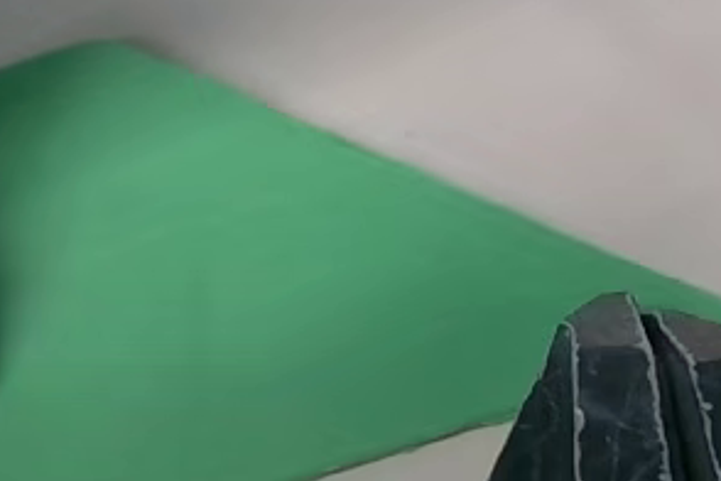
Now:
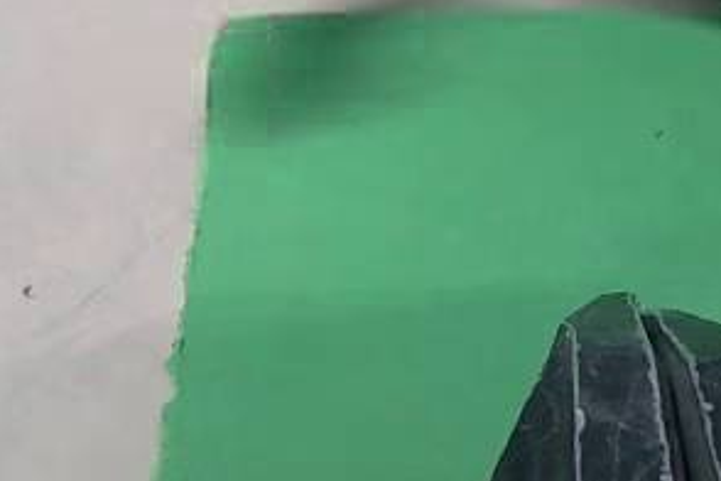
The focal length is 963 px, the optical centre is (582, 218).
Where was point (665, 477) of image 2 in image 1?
on the gripper
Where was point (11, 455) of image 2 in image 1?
out of view
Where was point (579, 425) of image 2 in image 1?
on the gripper
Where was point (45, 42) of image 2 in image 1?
out of view
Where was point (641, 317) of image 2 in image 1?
on the gripper
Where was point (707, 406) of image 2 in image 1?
on the gripper
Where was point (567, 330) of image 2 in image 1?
on the gripper
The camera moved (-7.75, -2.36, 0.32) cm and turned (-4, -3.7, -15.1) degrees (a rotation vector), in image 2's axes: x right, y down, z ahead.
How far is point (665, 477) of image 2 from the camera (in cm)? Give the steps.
Same point in image 1: it moves with the camera, so can't triangulate
Estimated depth ≈ 6.9 cm
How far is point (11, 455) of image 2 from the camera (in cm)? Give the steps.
Same point in image 1: out of view, so can't triangulate
Estimated depth ≈ 9.0 cm
